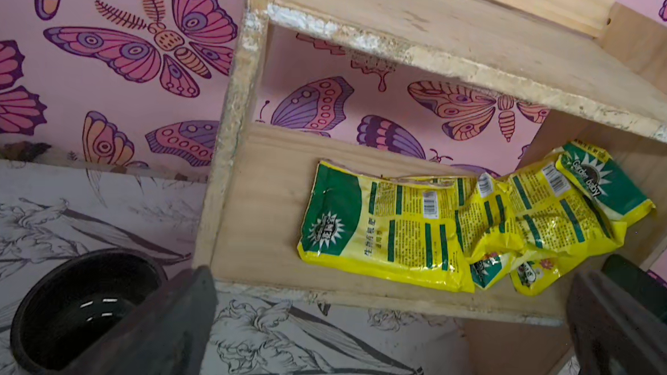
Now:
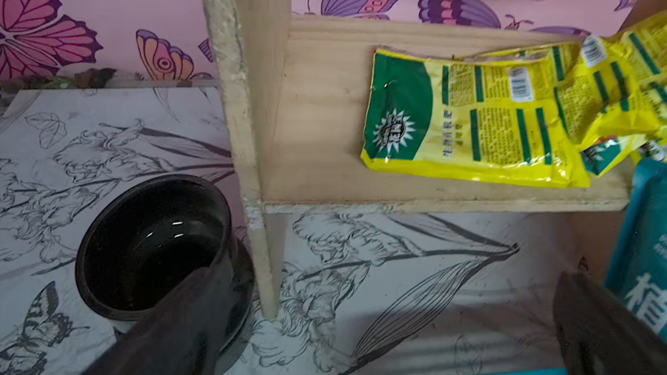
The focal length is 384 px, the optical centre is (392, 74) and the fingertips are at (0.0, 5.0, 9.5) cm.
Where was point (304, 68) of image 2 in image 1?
[256, 168]
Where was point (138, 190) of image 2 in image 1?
[84, 259]
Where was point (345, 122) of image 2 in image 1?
[286, 218]
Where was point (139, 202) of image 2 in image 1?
[84, 270]
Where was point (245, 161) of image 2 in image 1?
[208, 235]
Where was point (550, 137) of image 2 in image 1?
[448, 248]
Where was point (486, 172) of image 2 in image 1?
[397, 272]
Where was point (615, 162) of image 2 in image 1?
[498, 278]
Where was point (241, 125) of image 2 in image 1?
[216, 202]
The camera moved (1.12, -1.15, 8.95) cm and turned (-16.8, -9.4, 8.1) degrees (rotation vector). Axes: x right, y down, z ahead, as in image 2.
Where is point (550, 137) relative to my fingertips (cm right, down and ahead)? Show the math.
In image 1: (448, 248)
Lens distortion: small
With the camera's turn undone = (448, 248) rotated by (16.8, 9.4, -8.1) degrees = (523, 116)
Shift in x = 523 − 550 = -27 px
Pixels from centre = 523 − 392 = 131 px
Depth = (focal length × move right − pixels from centre × move ahead) / shift = (384 × 1.12 − 131 × 8.95) / (-27) = (430.08 − 1172.45) / (-27) = -742.37 / (-27) = 27.5 cm
Right of the camera ≈ 11.3 cm
Down from the camera ≈ 4.2 cm
From the fingertips = (right, down, depth) − fingertips = (11.3, 4.2, 27.5) − (0.0, 5.0, 9.5) = (11.3, -0.8, 18.0) cm
If I closed now, would that point be between the fingertips? no
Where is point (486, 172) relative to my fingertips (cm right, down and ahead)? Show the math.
In image 1: (397, 272)
Lens distortion: small, but non-square pixels can throw off triangulation
Depth by eye ≈ 26.8 cm
Right of the camera ≈ 6.6 cm
Down from the camera ≈ 6.4 cm
From the fingertips = (right, down, depth) − fingertips = (6.6, 6.4, 26.8) − (0.0, 5.0, 9.5) = (6.6, 1.4, 17.3) cm
If I closed now, would that point be between the fingertips? no
